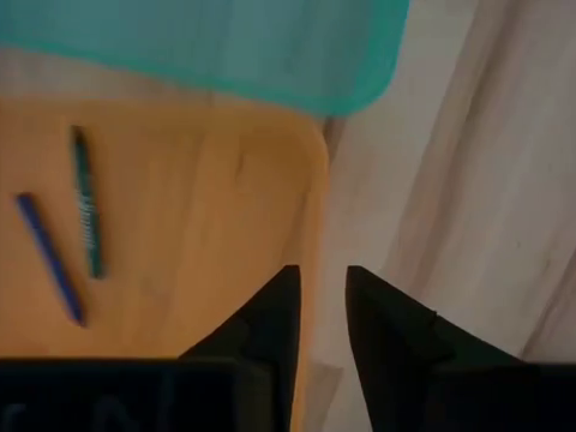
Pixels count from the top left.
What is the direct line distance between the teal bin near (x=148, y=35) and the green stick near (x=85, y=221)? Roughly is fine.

About 107 millimetres

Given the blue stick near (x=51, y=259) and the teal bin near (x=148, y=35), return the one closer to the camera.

The teal bin

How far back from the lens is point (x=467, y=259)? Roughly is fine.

About 206 millimetres

